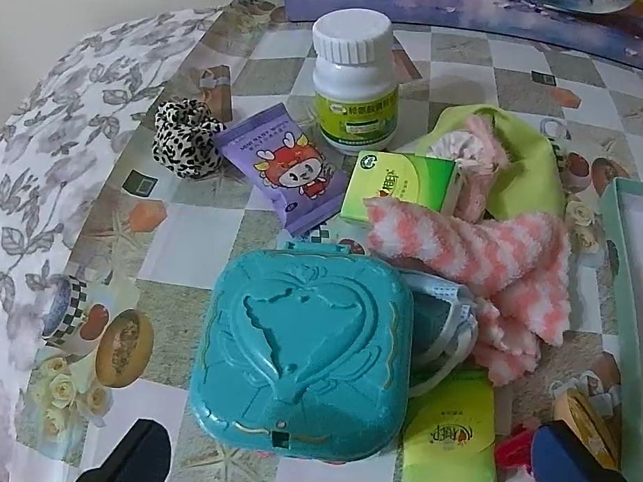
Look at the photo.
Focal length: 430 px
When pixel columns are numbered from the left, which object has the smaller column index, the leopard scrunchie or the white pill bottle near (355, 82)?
The leopard scrunchie
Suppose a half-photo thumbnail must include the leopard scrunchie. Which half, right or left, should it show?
Left
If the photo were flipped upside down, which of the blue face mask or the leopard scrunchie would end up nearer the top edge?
The blue face mask
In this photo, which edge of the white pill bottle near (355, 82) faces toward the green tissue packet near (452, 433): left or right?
Right
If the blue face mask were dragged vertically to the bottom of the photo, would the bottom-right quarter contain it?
Yes
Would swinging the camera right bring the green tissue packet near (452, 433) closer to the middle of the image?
Yes
